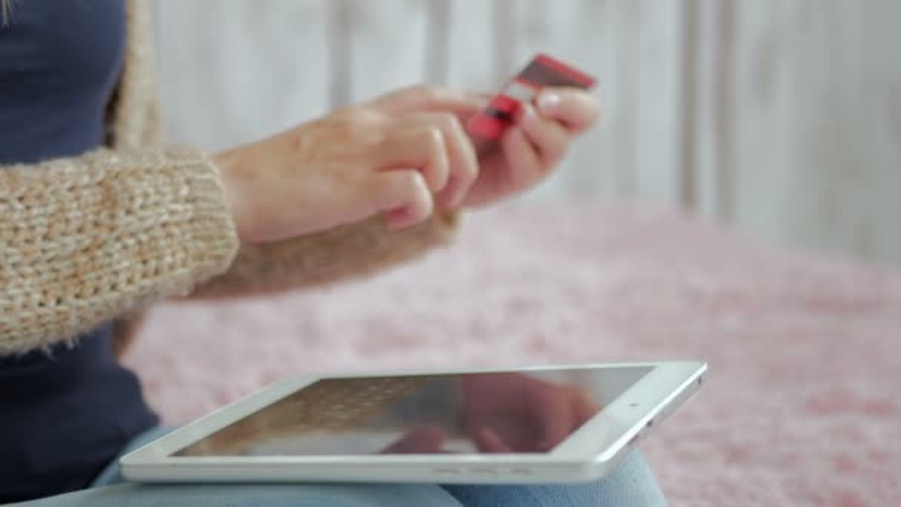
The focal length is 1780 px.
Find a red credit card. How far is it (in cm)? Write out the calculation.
Location: (525, 94)
Opposite edges: (467, 129), (571, 65)
Span in the image = √((571 − 467)² + (129 − 65)²) = 122 px
Real span ≈ 6.0 cm
Depth = focal length × real span ÷ span in the image = 1780 × 6.0 ÷ 122 = 87.5 cm
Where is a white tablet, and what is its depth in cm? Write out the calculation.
Location: (427, 429)
Opposite edges: (125, 460), (698, 384)
Span in the image = √((698 − 125)² + (460 − 384)²) = 578 px
Real span ≈ 22.4 cm
Depth = focal length × real span ÷ span in the image = 1780 × 22.4 ÷ 578 = 69.0 cm
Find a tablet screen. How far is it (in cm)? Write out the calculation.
Location: (424, 415)
Opposite edges: (180, 451), (646, 371)
Span in the image = √((646 − 180)² + (451 − 371)²) = 473 px
Real span ≈ 18.8 cm
Depth = focal length × real span ÷ span in the image = 1780 × 18.8 ÷ 473 = 70.7 cm
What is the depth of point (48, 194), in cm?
76.0
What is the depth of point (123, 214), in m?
0.772
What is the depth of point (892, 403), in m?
1.037
